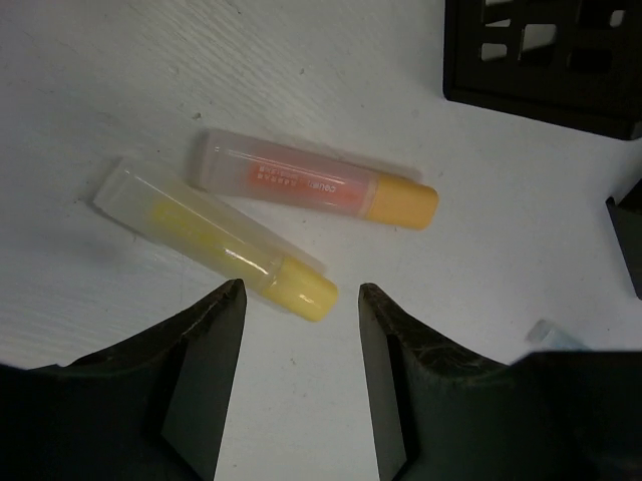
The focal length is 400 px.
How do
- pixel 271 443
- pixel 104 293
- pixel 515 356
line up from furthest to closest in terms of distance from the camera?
pixel 515 356
pixel 271 443
pixel 104 293

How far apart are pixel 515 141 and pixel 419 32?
0.319ft

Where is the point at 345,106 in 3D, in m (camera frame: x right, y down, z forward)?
(0.014, -0.061, 0.175)

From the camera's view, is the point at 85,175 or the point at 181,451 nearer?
the point at 181,451

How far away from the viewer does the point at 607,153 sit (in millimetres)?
275

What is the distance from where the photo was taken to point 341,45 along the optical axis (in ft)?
0.531

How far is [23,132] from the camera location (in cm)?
13.0

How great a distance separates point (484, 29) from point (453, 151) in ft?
0.207

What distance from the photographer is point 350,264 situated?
0.716 ft

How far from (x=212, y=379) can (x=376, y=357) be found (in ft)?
0.144

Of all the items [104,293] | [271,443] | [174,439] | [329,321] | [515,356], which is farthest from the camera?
[515,356]

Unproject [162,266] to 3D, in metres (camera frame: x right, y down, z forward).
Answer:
(-0.066, 0.009, 0.172)

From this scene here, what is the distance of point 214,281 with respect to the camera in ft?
0.610

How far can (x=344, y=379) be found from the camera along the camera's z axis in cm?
26.3

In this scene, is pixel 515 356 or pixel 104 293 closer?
pixel 104 293

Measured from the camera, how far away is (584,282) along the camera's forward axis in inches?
13.70

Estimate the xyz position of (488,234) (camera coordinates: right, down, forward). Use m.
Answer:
(0.115, -0.006, 0.259)

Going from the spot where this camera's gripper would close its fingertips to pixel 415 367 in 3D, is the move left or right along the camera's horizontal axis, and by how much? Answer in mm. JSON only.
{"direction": "right", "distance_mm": 23}

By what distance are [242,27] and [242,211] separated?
2.89 inches

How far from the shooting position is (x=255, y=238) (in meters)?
0.174

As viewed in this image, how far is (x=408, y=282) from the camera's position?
0.246 metres

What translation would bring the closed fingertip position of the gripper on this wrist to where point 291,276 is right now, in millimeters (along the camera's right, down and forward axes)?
(-5, -2, 33)

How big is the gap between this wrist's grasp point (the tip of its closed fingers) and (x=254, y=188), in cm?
4.4

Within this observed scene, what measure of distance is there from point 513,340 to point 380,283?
0.178 meters

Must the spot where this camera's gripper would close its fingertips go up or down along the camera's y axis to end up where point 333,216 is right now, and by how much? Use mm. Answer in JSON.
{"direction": "up", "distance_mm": 31}

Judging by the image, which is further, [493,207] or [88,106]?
[493,207]

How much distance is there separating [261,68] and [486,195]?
159 millimetres
